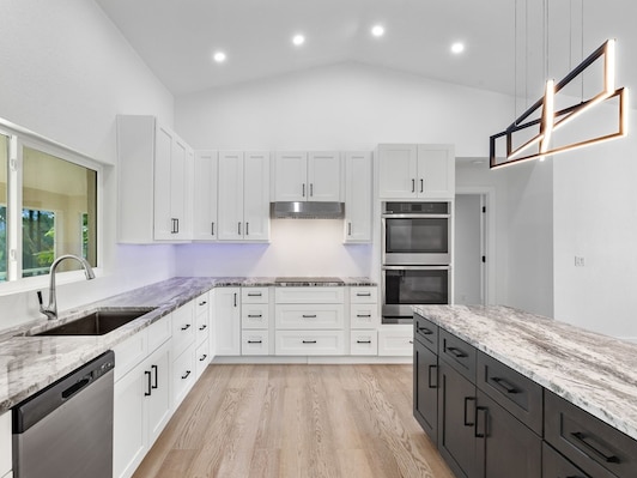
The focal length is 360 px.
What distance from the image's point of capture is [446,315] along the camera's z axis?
2.27 meters

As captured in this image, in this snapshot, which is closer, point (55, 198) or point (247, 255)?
point (55, 198)

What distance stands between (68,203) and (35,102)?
0.77m

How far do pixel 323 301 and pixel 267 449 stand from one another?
1885mm

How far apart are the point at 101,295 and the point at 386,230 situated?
2.87 metres

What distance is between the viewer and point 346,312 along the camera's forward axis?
408 centimetres

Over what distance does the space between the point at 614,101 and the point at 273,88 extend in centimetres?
412

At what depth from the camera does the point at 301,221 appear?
4.62 meters

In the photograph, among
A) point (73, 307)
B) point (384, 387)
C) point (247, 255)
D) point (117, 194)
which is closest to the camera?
point (73, 307)

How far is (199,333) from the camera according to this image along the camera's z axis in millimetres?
3289

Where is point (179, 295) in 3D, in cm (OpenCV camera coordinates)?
(-119, 48, 299)

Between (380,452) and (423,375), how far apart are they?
0.57 m

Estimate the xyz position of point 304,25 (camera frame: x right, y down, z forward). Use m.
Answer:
(-0.15, -2.12, 3.62)

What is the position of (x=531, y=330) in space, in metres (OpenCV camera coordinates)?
(1.10, 0.48, 1.94)

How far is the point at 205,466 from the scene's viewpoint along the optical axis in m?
2.15

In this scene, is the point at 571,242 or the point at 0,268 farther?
the point at 571,242

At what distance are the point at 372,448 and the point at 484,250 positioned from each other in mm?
3884

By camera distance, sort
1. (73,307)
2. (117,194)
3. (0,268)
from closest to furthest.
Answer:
(0,268)
(73,307)
(117,194)

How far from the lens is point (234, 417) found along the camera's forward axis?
109 inches

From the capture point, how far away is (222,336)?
393 cm

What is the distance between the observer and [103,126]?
271 centimetres

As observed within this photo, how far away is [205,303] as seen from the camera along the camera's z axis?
141 inches

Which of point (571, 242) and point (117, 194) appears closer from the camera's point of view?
point (117, 194)
